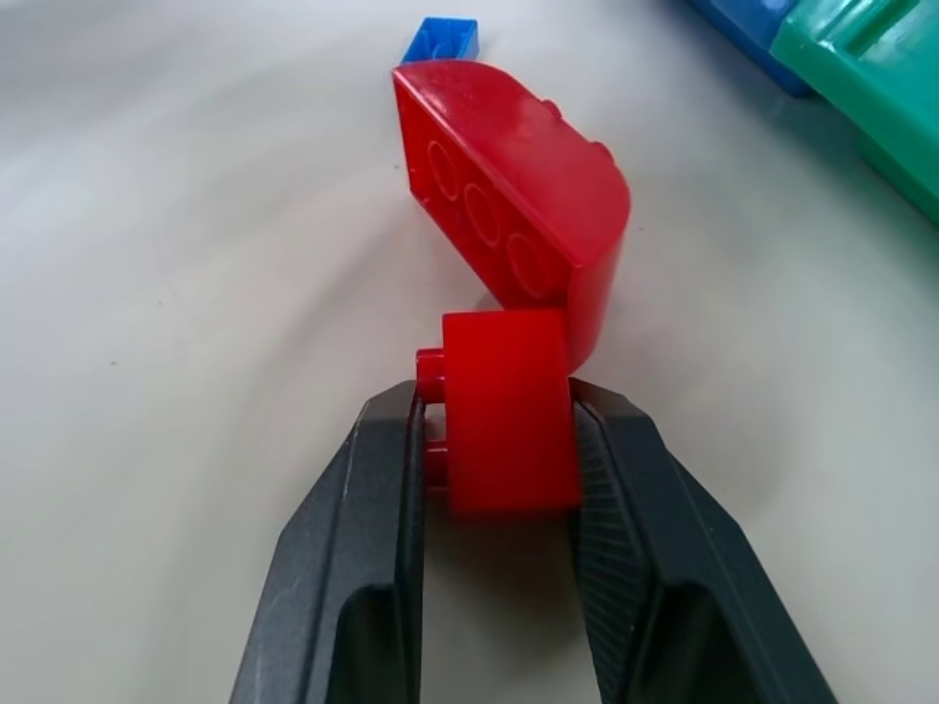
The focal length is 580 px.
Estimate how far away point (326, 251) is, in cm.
13.3
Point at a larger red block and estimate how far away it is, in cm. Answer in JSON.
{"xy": [512, 184], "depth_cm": 9.6}
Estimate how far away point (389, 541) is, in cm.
6.2
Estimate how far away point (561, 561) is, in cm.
9.5
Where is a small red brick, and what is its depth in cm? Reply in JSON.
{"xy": [503, 408], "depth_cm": 8.3}
